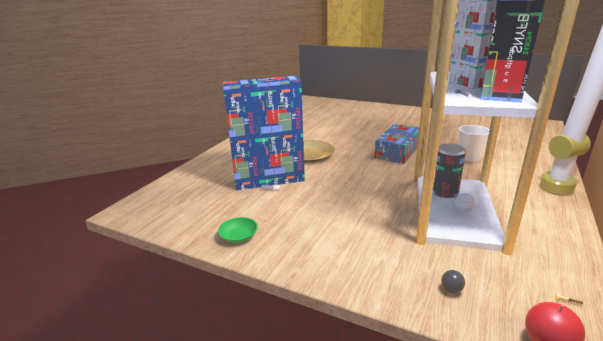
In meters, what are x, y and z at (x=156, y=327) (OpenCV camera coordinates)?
(-0.621, 0.676, 1.637)

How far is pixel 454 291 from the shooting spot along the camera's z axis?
0.66 m

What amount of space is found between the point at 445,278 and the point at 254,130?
0.56 metres

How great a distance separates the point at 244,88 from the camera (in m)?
0.92

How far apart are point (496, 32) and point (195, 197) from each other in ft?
2.54

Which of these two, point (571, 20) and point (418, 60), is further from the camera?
point (418, 60)

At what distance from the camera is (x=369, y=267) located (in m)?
0.74

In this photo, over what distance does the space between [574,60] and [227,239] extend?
134.9 centimetres

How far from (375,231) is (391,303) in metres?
0.21

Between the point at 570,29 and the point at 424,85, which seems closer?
the point at 570,29

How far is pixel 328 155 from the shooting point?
1176 millimetres

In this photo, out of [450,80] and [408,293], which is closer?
[408,293]

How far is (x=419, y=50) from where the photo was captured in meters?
1.56

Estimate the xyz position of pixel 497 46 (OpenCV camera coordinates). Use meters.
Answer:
(0.334, -0.212, 0.651)

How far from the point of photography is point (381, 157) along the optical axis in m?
1.18

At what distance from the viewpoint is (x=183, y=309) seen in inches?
67.93

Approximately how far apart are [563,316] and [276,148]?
0.70 m

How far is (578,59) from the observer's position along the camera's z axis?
52.62 inches

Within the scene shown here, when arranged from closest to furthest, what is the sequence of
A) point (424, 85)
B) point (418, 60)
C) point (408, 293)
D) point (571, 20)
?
point (571, 20)
point (408, 293)
point (424, 85)
point (418, 60)

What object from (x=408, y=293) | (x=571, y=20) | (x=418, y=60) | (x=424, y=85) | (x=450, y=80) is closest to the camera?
(x=571, y=20)

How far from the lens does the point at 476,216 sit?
0.86m

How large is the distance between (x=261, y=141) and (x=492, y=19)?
22.77 inches

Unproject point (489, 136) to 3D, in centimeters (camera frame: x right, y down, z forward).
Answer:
(46.8, -8.4, 94.9)
